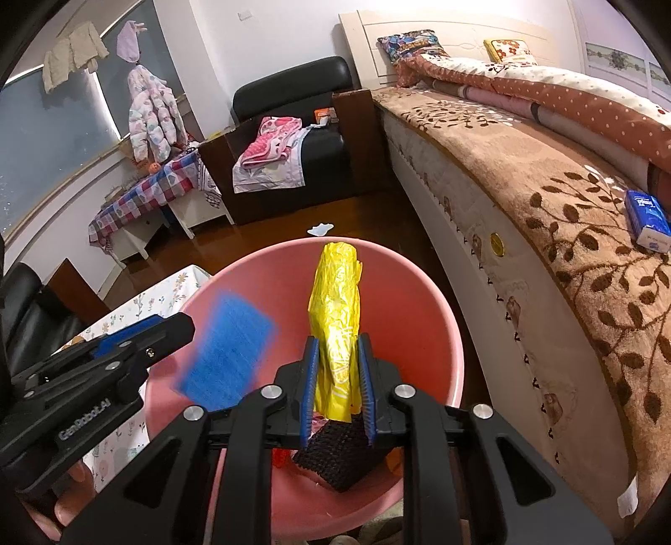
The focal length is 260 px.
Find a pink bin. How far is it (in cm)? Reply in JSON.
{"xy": [409, 322], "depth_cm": 18.9}
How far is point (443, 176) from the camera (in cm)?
52.6
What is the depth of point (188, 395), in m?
0.169
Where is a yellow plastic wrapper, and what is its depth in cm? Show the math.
Location: (334, 299)
Opposite edges: (311, 332), (358, 332)
Size in the image = 358 - 311 = 47 px
Real size: about 2.4 cm
Depth = focal length * real size / size in the image = 260 * 2.4 / 47 = 13.3 cm
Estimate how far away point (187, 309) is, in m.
0.203
